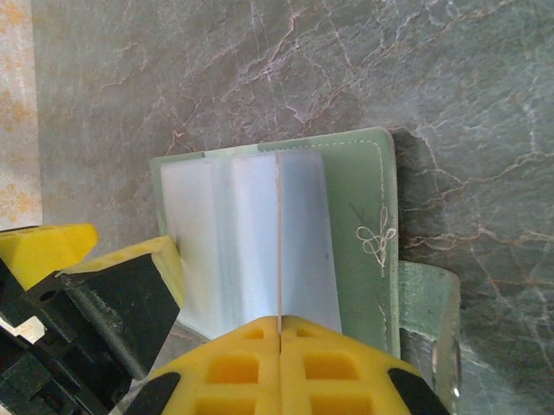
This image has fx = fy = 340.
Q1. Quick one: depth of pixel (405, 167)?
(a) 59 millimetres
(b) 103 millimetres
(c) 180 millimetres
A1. b

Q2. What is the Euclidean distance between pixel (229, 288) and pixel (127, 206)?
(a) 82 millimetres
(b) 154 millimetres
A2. b

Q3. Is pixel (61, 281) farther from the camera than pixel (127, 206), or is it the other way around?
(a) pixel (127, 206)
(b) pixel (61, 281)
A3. a

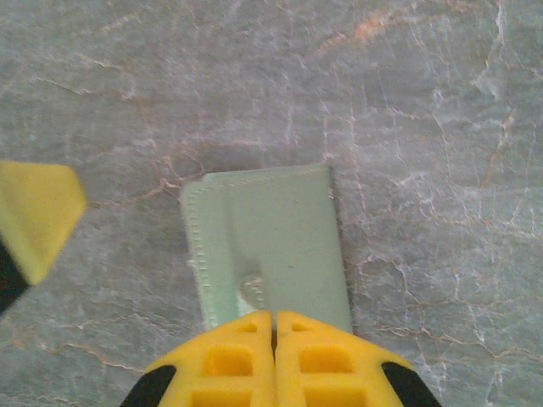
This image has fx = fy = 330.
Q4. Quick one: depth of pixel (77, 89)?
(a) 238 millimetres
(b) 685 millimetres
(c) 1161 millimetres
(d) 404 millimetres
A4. a

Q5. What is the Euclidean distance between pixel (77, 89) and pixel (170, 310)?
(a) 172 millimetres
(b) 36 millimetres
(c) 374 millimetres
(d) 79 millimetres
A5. a

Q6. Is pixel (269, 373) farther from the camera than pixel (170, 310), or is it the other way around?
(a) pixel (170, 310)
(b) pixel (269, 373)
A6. a

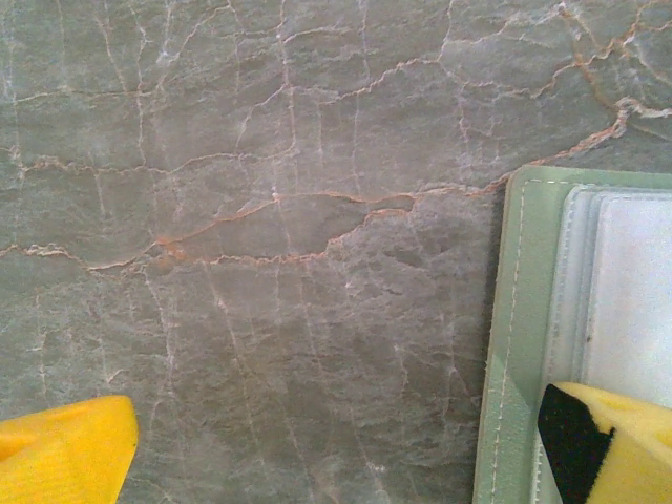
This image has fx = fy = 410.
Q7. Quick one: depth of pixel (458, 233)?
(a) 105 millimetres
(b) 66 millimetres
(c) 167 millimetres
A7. a

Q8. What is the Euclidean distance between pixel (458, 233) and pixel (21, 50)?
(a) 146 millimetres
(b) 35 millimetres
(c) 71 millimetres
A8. a

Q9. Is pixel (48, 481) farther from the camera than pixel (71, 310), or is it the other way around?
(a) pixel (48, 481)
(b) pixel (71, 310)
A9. b

